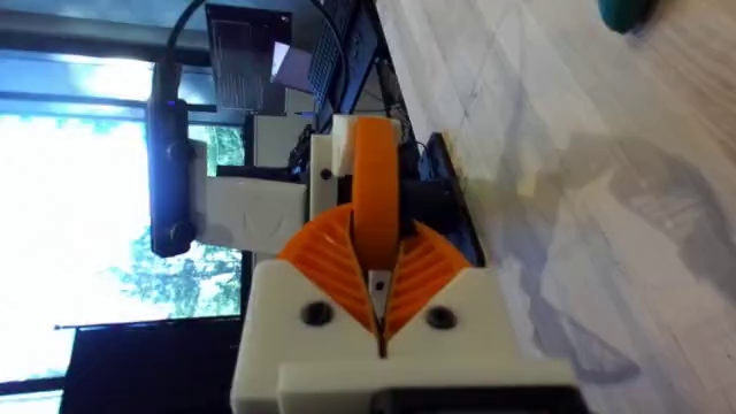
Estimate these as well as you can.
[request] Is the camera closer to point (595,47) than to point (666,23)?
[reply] no
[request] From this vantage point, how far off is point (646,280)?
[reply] 25.9cm
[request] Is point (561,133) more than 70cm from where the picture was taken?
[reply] no
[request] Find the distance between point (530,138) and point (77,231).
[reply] 294.6cm
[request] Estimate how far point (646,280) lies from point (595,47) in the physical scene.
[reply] 16.4cm
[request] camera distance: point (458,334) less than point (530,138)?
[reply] yes
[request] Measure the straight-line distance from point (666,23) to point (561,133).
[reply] 10.2cm
